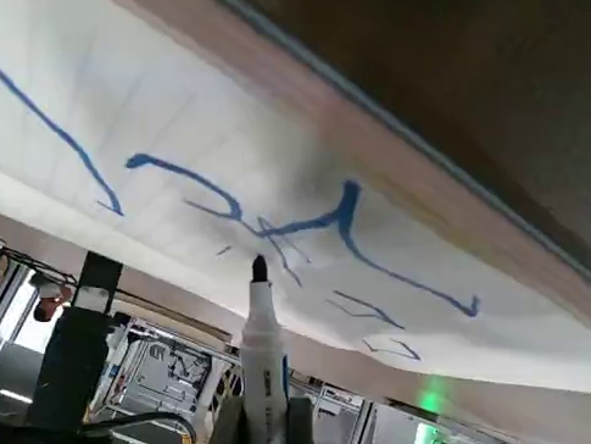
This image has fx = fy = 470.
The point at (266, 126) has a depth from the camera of 75 millimeters.
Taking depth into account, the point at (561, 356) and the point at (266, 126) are 105 millimeters apart.
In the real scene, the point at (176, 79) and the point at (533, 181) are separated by 55 millimeters, point to point.
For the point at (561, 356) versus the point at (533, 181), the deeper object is the point at (561, 356).
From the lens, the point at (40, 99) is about 95 millimeters away.
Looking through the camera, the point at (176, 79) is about 71 millimeters away.
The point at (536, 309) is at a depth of 103 millimeters.
